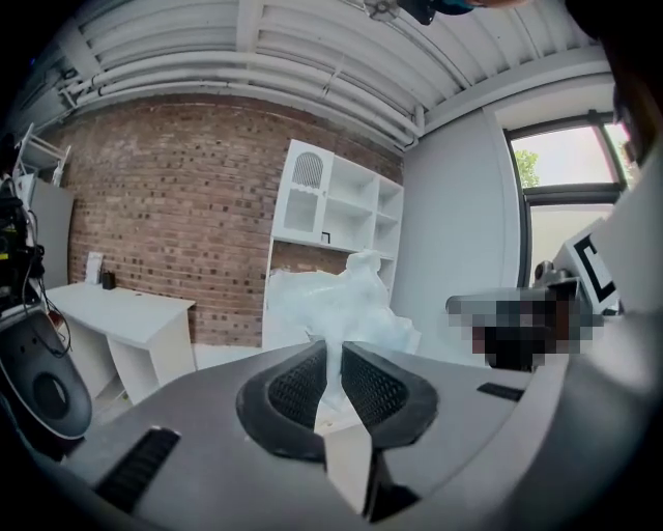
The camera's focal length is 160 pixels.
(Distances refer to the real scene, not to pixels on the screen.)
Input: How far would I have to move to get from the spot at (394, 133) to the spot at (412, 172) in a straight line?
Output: About 19.1 inches apart.
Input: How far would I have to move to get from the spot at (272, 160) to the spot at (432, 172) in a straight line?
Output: About 57.9 inches apart.
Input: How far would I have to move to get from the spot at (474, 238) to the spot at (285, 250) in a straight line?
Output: About 57.1 inches apart.
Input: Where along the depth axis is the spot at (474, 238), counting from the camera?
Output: Depth: 36.5 inches.
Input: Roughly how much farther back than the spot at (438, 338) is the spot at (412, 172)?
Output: 15.4 inches farther.
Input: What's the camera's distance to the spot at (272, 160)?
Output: Roughly 41.2 inches.
